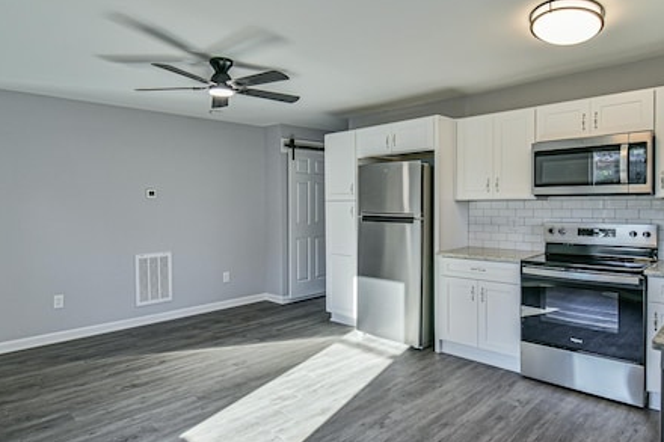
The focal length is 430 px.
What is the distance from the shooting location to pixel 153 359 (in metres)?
3.74

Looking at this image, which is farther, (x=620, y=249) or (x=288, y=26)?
(x=620, y=249)

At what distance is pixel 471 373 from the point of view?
3563 mm

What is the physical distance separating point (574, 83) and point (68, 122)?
4.83 metres

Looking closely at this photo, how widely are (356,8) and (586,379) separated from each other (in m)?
2.97

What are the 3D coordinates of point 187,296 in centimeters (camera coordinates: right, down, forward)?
(-181, 94, 522)

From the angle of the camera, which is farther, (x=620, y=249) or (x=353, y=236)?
(x=353, y=236)

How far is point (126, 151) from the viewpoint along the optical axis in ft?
15.3

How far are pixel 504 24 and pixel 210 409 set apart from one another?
315 centimetres

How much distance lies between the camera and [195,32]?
2.69 metres

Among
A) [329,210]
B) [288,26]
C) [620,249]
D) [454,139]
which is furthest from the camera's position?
[329,210]

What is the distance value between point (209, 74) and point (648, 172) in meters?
3.40

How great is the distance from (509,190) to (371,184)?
1.28 metres

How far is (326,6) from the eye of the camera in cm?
242

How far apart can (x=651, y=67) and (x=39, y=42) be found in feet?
14.8

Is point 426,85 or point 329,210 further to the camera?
point 329,210

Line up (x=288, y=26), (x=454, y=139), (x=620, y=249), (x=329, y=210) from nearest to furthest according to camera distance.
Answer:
(x=288, y=26), (x=620, y=249), (x=454, y=139), (x=329, y=210)

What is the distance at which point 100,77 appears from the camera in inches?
141

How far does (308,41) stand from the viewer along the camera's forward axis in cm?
293

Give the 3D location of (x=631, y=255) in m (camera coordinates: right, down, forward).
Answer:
(2.28, 0.26, 3.41)

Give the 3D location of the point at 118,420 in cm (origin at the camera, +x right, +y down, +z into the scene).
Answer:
(-139, 129, 271)

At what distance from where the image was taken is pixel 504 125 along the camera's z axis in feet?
12.6

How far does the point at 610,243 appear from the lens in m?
3.51
